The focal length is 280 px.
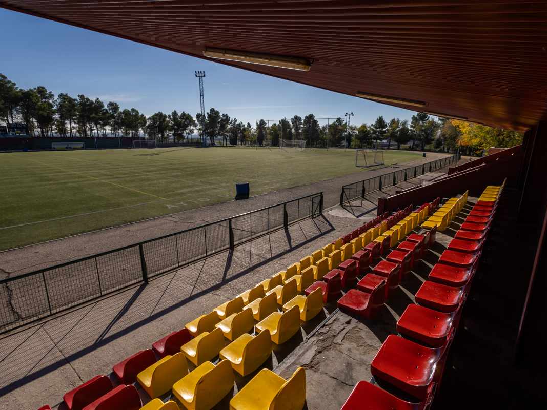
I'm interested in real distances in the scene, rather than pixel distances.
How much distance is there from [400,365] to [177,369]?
325cm

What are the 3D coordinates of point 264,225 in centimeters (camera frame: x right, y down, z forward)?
(-44, 103, 1420)

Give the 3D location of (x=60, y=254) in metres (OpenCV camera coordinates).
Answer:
(-8.48, 1.99, 11.14)

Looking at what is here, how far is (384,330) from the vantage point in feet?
17.4

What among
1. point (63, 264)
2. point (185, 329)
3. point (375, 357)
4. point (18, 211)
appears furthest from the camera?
point (18, 211)

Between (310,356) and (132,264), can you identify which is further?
(132,264)

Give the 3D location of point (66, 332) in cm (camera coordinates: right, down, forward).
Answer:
(-485, 299, 657)

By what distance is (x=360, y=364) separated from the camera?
4.49m

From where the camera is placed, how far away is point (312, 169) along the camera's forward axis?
3817cm

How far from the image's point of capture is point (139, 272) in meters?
9.27

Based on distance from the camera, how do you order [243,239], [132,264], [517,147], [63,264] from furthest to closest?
1. [517,147]
2. [243,239]
3. [132,264]
4. [63,264]

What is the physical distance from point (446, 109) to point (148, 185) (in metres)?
23.2

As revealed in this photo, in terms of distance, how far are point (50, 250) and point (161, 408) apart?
463 inches

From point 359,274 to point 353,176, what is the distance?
26028mm

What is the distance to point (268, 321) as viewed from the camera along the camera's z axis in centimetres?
555

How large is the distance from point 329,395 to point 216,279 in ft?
18.8

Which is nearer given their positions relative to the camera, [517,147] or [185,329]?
[185,329]

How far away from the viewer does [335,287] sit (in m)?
6.77

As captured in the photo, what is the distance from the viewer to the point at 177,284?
8.62 metres

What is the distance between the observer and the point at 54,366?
219 inches

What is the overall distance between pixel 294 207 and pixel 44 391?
14.0m

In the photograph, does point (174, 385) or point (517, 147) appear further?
point (517, 147)

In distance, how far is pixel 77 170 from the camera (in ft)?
112
